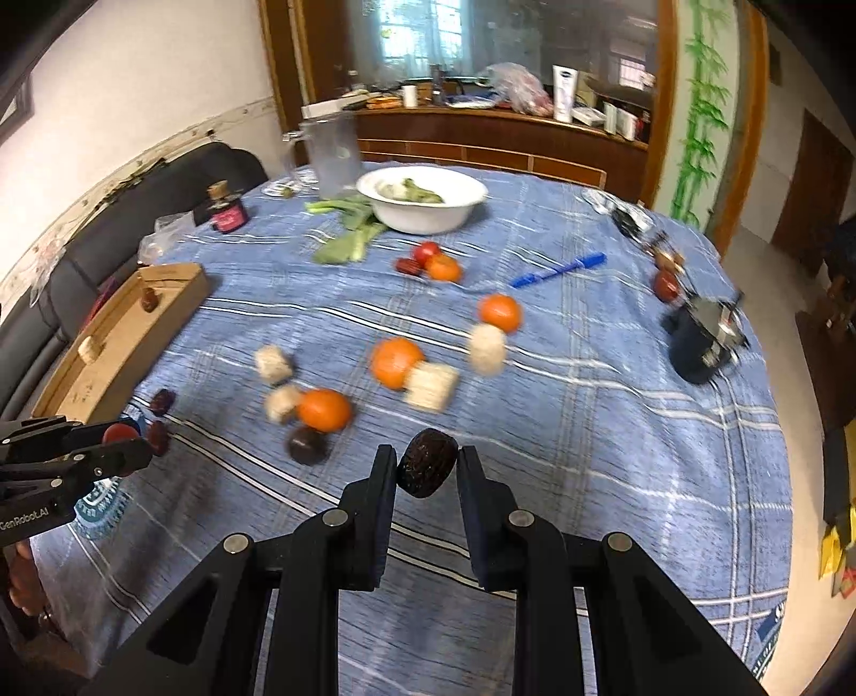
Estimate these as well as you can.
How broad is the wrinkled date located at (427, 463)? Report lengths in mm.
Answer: Approx. 19 mm.
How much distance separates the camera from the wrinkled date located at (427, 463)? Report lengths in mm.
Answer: Approx. 113 mm.
